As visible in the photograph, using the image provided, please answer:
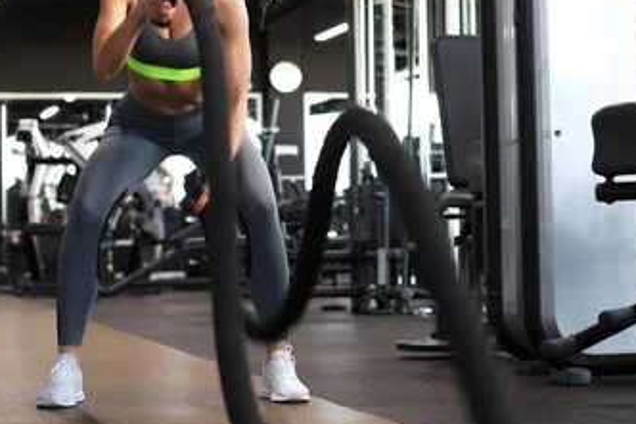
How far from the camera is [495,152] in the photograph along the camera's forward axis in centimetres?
416

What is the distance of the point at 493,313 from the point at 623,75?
0.76 m

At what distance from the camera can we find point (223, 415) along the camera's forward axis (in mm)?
3252

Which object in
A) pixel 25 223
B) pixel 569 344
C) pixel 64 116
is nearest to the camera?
pixel 569 344

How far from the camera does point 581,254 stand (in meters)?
4.05

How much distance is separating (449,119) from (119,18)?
2135 millimetres

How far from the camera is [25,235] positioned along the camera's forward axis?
40.2ft

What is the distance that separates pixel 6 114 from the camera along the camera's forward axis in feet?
62.9

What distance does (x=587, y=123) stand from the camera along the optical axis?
4073 mm

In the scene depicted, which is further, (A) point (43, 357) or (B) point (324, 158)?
(A) point (43, 357)

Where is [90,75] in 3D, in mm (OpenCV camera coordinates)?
(-2947, -1766, 19390)

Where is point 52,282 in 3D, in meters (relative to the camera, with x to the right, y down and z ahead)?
(-2.04, 0.55, 11.55)

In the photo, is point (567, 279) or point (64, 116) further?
point (64, 116)

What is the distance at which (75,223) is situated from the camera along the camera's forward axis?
10.8ft

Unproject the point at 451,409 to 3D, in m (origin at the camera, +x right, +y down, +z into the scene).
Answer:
(0.29, 0.44, 3.30)

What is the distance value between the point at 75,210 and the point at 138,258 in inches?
389

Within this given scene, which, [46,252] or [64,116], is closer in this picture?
[46,252]

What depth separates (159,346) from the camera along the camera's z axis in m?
5.52

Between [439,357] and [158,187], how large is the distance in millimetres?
8839

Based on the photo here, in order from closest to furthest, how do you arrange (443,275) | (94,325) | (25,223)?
(443,275) → (94,325) → (25,223)

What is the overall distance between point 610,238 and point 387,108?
4125mm

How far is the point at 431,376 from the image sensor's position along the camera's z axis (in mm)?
4145

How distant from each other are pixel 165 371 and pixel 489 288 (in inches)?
39.0
